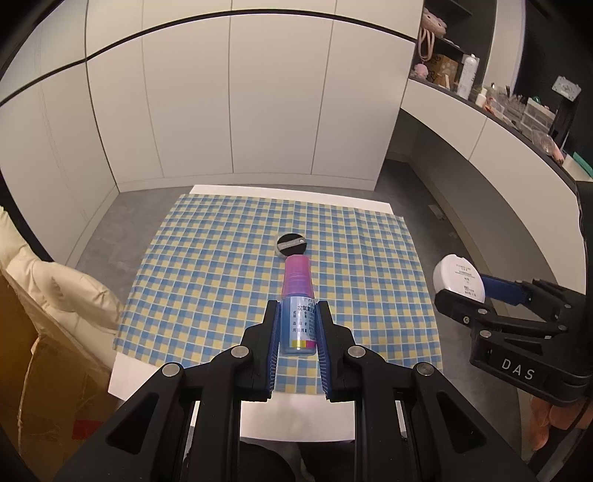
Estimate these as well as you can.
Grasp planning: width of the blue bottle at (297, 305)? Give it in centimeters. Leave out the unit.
1.7

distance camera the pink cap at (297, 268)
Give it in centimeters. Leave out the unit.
13.2

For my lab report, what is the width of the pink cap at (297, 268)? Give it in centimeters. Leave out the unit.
1.5

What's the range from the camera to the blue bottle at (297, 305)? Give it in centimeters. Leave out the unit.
11.4

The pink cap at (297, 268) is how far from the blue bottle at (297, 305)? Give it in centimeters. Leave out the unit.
2.5

